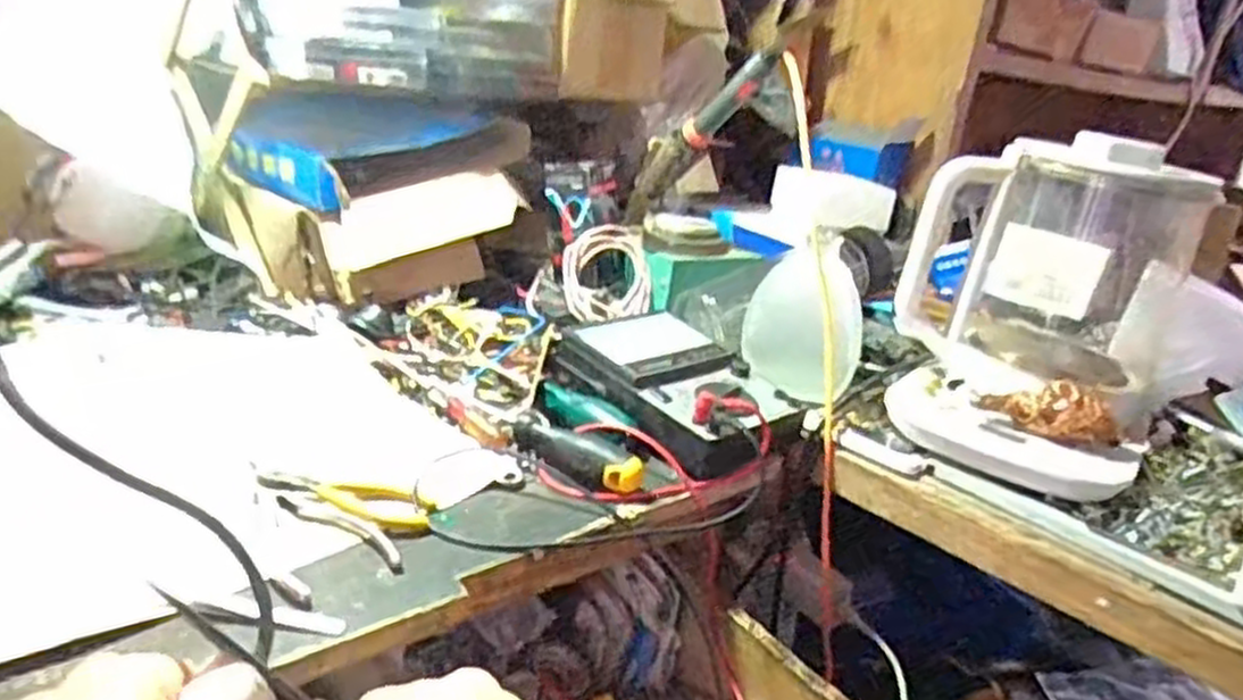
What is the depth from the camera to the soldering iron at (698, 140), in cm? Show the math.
Edge pixels: (777, 50), (624, 209)
Physical size parallel to the image plane ≈ 20.0 cm
Size in pixels = sqrt((777 - 624)^2 + (209 - 50)^2) = 221 px
Focal length ≈ 890 px
Distance from the camera = focal length * physical size / size in pixels = 890 * 20.0 / 221 = 80.5 cm
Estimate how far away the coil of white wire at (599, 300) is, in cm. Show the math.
Edge pixels: (606, 224), (606, 321)
Physical size parallel to the image plane ≈ 8.8 cm
Size in pixels = 321 - 224 = 97 px
Distance from the camera = focal length * physical size / size in pixels = 890 * 8.8 / 97 = 80.7 cm
